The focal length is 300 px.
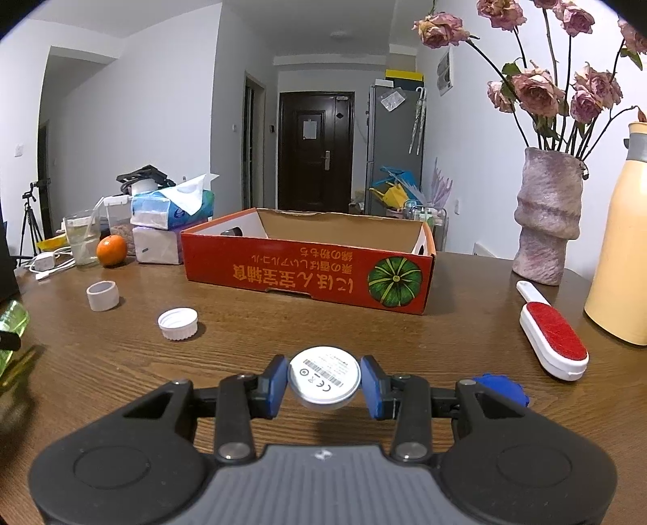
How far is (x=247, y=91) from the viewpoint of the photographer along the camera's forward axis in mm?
3103

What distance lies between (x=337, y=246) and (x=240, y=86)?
11.487 ft

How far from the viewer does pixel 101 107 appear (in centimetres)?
221.7

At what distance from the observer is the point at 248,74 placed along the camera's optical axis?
2.872 m

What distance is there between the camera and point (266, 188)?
4.258 meters

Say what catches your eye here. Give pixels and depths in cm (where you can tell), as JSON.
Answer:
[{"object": "yellow flask", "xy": [621, 242]}, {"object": "red-and-white lint brush", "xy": [554, 335], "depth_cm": 23.3}, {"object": "small white round disc", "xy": [324, 383], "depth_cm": 12.4}]

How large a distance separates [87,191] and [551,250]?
4.084m

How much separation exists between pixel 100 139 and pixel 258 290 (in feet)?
11.825

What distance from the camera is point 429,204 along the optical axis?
2135mm

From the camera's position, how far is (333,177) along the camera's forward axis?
451.0 centimetres

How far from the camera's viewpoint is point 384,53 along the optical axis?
3276 millimetres

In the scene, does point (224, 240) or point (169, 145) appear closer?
point (224, 240)

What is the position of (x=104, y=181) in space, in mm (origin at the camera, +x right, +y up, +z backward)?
(-2483, 1252, -2563)

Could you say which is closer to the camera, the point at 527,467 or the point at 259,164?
the point at 527,467

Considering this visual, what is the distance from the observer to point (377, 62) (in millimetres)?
3472

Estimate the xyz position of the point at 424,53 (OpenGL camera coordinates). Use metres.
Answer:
(1.032, 2.451, -2.244)

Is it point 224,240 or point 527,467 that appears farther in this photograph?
point 224,240

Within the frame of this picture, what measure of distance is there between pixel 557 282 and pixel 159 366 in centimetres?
62.1
